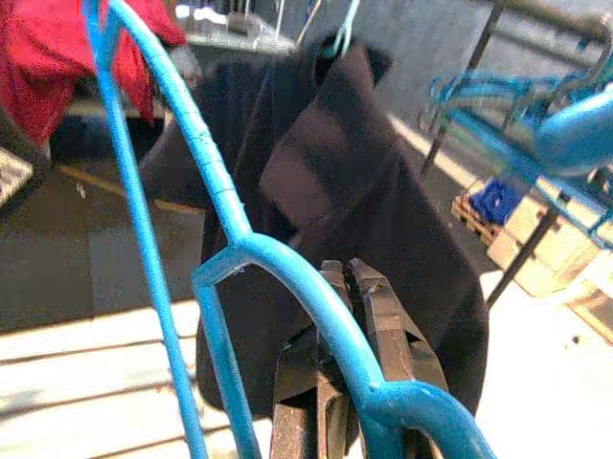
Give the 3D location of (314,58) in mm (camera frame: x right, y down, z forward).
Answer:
(6, -130, 306)

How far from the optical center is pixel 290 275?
7.4 centimetres

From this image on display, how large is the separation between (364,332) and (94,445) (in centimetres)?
87.1

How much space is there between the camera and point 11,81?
1.023 meters

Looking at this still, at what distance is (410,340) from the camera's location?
73 mm

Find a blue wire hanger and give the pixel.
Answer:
[218,183]

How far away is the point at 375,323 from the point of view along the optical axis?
0.248ft

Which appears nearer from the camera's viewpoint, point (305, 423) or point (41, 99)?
point (305, 423)

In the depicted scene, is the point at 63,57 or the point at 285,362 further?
the point at 63,57

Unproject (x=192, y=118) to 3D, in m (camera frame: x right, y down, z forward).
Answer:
(-0.033, -0.030, 0.111)

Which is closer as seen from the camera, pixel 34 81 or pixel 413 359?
pixel 413 359

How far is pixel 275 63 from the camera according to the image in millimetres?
343

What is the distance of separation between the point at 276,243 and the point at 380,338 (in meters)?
0.030

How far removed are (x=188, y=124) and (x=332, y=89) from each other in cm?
21.2

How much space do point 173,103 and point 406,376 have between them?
0.107 m

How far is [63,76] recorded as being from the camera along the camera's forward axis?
104.2cm

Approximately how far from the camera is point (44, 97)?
3.468 feet

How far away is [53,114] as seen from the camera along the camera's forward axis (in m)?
1.096
